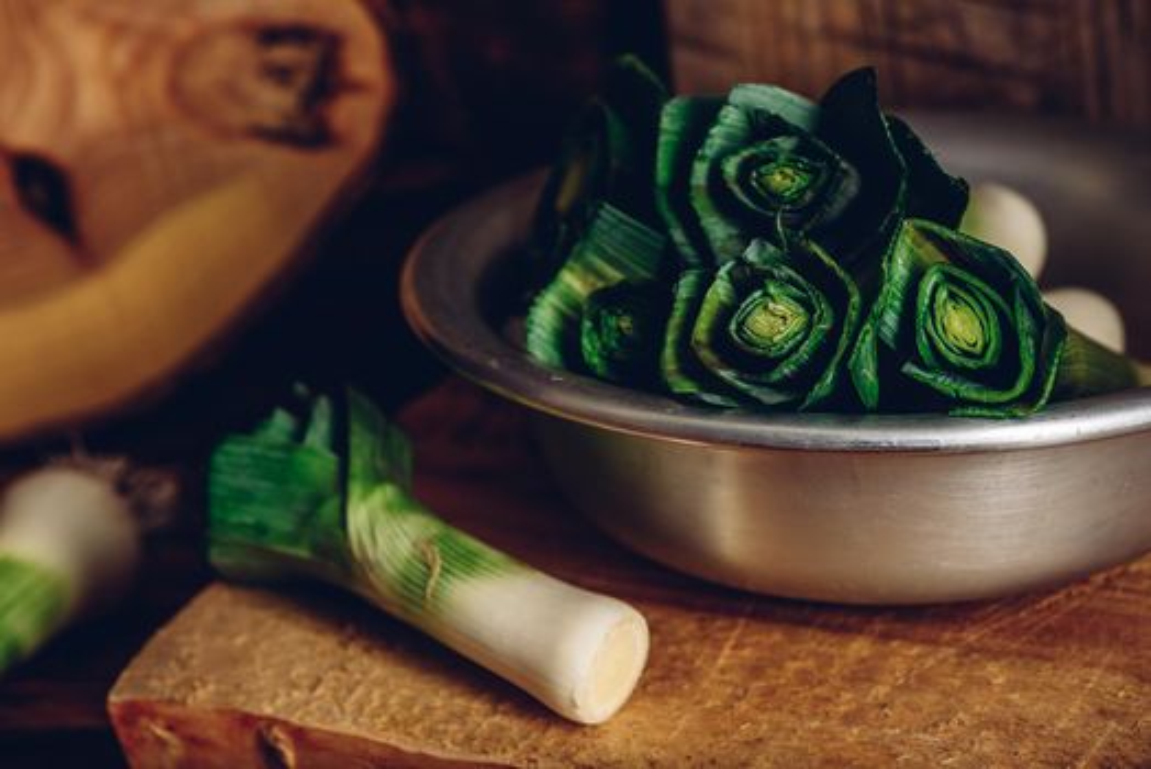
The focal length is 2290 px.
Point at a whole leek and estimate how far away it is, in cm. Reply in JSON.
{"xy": [411, 554], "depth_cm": 66.8}
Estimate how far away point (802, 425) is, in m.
0.59
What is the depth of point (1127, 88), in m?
0.84
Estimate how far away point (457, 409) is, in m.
0.83
